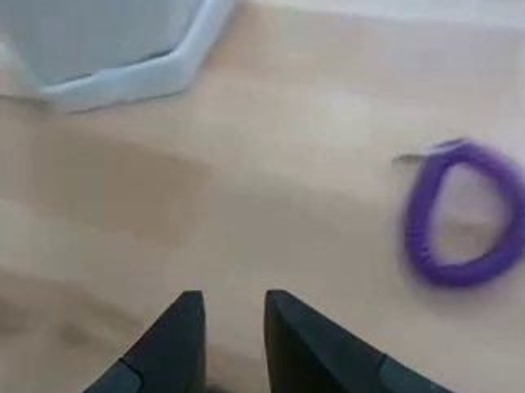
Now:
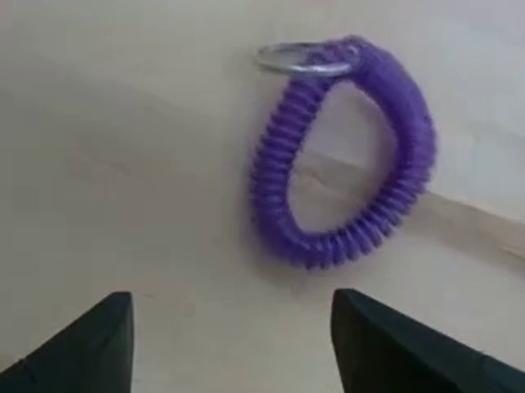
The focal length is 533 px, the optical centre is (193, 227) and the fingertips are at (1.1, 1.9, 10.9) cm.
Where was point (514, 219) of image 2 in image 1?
out of view
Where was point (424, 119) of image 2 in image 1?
[524, 181]
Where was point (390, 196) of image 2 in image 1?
[509, 235]
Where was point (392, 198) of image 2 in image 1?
[510, 236]
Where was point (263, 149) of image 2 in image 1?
[407, 210]
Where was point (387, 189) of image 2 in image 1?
[507, 232]
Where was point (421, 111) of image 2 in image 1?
[520, 175]
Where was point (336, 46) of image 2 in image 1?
[449, 141]
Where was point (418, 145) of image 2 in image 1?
[524, 198]
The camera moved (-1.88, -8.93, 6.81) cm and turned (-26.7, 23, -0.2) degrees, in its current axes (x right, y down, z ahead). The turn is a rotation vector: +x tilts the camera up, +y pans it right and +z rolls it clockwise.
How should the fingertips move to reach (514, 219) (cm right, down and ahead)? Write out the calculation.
Same point in image 1: out of view, so can't triangulate
Estimated depth ≈ 16.2 cm
Right of the camera = (x - centre x) * depth / focal length = (514 - 193) * 16.2 / 533 = 9.8 cm
Down from the camera = (y - centre y) * depth / focal length = (219 - 227) * 16.2 / 533 = -0.2 cm
From the fingertips = (right, down, depth) - fingertips = (9.8, -0.2, 16.2) - (1.1, 1.9, 10.9) = (8.7, -2.1, 5.3) cm
Between the fingers? no
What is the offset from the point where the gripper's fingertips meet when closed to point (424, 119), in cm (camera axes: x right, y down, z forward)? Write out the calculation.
Same point in image 1: (524, 181)
Lens distortion: small
Without the rotation = (524, 181) rotated by (26.7, -23, 0.2) degrees = (301, -72)
Parallax in y = -72 - 119 = -191 px
Pixels from centre = -72 - 227 = -299 px
Depth = (focal length * move down - pixels from centre * move ahead) / parallax = (533 * (-8.93) - (-299) * 6.81) / (-191) = (-4759.69 - (-2036.19)) / (-191) = -2723.5 / (-191) = 14.3 cm
Right of the camera = (x - centre x) * depth / focal length = (424 - 193) * 14.3 / 533 = 6.2 cm
Down from the camera = (y - centre y) * depth / focal length = (119 - 227) * 14.3 / 533 = -2.9 cm
From the fingertips = (right, down, depth) - fingertips = (6.2, -2.9, 14.3) - (1.1, 1.9, 10.9) = (5.1, -4.8, 3.4) cm
Between the fingers? no
